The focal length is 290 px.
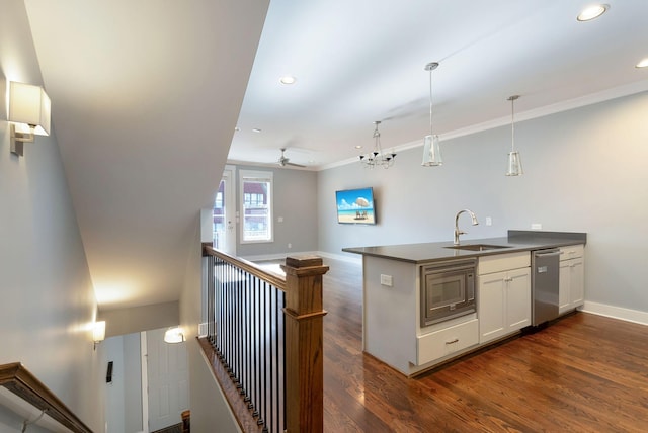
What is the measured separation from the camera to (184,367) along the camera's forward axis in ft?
20.2

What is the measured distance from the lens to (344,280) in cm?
541

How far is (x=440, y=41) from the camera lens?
2.39 meters

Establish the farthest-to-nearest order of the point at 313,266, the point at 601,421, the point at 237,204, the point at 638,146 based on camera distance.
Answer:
the point at 237,204 → the point at 638,146 → the point at 601,421 → the point at 313,266

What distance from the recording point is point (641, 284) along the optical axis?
10.8ft

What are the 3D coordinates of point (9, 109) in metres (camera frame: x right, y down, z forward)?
(-1.36, -0.46, 1.26)

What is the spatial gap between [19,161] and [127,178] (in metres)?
1.08

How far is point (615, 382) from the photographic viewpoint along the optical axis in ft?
7.02

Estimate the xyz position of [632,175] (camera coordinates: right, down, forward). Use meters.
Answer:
(3.51, -0.47, 3.32)

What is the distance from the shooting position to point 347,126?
467 centimetres

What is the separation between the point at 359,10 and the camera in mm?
2018

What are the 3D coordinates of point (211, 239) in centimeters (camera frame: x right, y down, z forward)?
(-131, 26, 339)

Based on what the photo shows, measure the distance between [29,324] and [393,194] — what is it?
18.6 feet

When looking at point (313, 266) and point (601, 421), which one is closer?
point (313, 266)

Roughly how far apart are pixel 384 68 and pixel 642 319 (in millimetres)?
3975

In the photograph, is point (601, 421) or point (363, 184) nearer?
point (601, 421)

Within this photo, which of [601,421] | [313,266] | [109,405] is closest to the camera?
[313,266]

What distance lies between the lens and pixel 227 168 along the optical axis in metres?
7.19

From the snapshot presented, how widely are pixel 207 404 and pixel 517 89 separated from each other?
15.8ft

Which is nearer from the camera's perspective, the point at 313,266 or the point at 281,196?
the point at 313,266

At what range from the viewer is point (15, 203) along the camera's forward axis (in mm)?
1409

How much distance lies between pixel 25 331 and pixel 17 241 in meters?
0.50

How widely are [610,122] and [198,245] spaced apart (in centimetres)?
509
